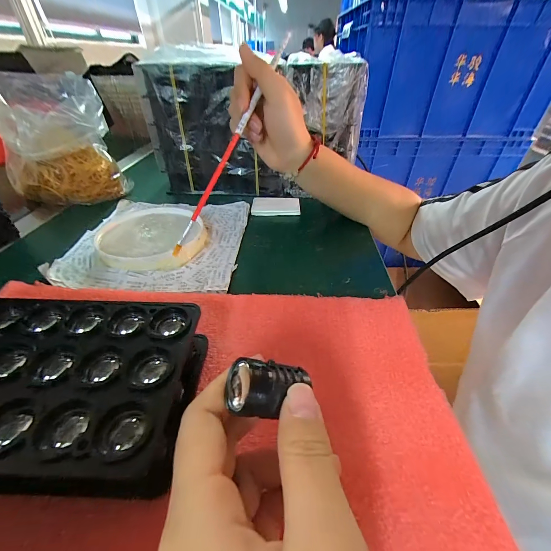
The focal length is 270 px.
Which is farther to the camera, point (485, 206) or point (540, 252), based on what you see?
point (485, 206)

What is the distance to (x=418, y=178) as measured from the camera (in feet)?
2.708

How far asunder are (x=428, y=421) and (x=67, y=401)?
20.0 cm

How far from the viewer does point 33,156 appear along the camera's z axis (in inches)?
13.86

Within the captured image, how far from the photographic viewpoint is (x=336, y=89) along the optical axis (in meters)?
0.358

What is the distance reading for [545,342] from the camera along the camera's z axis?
19.3 cm

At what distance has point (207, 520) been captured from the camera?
80 millimetres

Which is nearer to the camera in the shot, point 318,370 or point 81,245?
point 318,370

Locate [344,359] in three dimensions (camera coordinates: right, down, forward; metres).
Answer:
(0.050, 0.060, 0.197)

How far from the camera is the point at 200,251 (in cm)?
31.5

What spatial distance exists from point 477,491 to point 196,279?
25.4cm

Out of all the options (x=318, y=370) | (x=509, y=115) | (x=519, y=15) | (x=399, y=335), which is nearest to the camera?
(x=318, y=370)

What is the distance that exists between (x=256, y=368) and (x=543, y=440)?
0.204 metres

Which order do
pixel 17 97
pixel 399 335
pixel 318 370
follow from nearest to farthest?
pixel 318 370
pixel 399 335
pixel 17 97

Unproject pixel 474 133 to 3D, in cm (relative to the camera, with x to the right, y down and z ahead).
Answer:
(54.5, -39.0, 74.4)

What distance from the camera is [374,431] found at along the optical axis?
158mm

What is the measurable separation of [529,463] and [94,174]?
56.0 centimetres

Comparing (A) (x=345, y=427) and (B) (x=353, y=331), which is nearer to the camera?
(A) (x=345, y=427)

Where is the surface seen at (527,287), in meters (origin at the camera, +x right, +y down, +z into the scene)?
(0.209, 0.010, 0.225)

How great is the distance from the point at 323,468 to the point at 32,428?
0.137m

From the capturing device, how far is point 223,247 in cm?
33.1

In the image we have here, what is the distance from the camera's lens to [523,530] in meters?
0.165

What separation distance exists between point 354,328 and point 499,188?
7.87 inches
